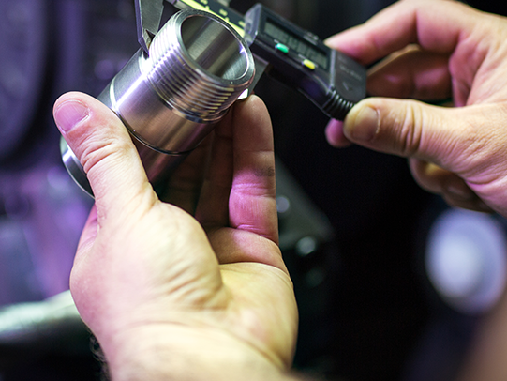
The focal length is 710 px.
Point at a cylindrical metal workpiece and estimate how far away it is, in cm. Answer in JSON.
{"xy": [175, 91], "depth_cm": 33.9}
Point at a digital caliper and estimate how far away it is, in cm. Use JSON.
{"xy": [259, 33], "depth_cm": 39.6}
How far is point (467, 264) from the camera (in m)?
0.702
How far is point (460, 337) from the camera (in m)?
0.723
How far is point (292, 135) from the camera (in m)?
0.565
